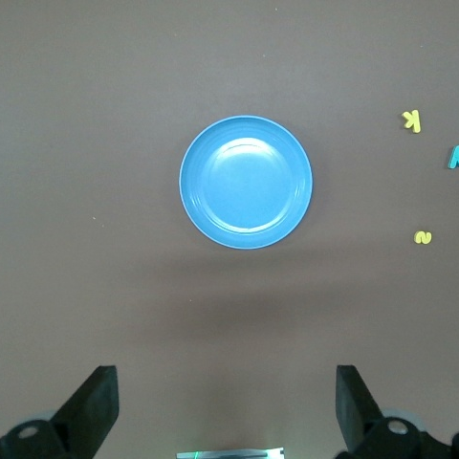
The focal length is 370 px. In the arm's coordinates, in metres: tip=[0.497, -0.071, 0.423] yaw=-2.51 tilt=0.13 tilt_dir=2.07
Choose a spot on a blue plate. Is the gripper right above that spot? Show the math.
Blue plate: at (245, 181)
Where the gripper would land: (249, 215)
Gap right in the image ~ -0.005 m
Gap up in the image ~ 0.052 m
Image right, in the arm's axes = (cos(yaw), sin(yaw)) = (cos(-2.51), sin(-2.51)) = (-0.807, -0.590)
Image up, in the arm's axes = (-sin(yaw), cos(yaw)) = (0.590, -0.807)
Move = gap right * image right + gap up * image up = -0.005 * (-0.807, -0.590) + 0.052 * (0.590, -0.807) = (0.035, -0.039) m
Target = tip + move = (0.497, -0.071) + (0.035, -0.039) = (0.532, -0.110) m
Length of the move = sqrt(0.035**2 + (-0.039)**2) = 0.052 m
Lined up (within 0.02 m)? 0.052 >= 0.02, so no
